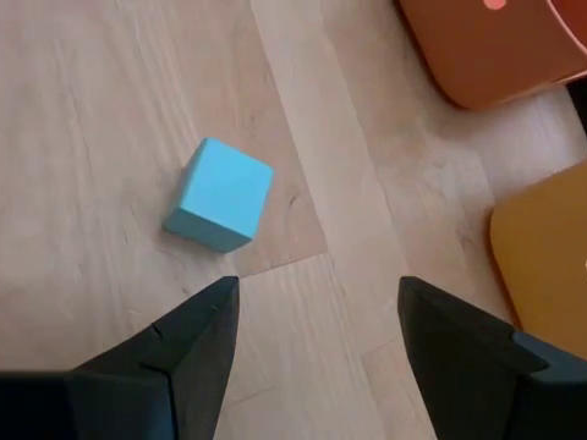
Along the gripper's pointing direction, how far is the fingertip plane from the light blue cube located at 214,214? 0.035m forward.
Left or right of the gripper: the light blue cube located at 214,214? For the light blue cube located at 214,214, it's left.
